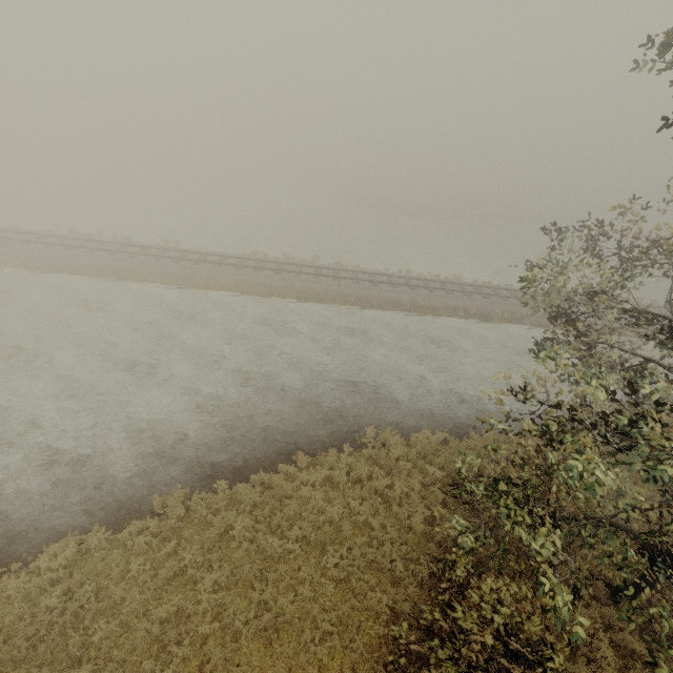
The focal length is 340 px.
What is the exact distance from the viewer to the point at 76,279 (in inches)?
848

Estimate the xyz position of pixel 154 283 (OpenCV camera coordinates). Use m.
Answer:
(-11.95, -3.48, 22.03)

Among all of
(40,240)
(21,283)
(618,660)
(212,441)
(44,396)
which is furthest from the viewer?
(40,240)

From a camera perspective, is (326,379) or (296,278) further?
(296,278)

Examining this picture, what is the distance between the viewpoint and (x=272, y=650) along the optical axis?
7.51m

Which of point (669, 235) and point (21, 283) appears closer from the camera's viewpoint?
point (669, 235)

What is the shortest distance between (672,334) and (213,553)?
11307 millimetres

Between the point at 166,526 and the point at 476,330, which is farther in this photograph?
the point at 476,330

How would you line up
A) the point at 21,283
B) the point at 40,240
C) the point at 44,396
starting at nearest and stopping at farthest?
the point at 44,396
the point at 21,283
the point at 40,240

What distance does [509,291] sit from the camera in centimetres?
2688

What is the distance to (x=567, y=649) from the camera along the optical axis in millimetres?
5828

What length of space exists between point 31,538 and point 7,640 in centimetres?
230

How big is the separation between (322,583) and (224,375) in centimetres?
939

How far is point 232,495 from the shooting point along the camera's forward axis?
9930mm

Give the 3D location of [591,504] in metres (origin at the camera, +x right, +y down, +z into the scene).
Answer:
(5.70, 3.75, 7.53)

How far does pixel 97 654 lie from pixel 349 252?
30671 mm

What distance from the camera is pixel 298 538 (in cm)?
952

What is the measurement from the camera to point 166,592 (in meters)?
8.15

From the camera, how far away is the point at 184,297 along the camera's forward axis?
21.3 m

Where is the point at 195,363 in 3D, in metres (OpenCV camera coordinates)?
(-6.68, 1.27, 15.88)
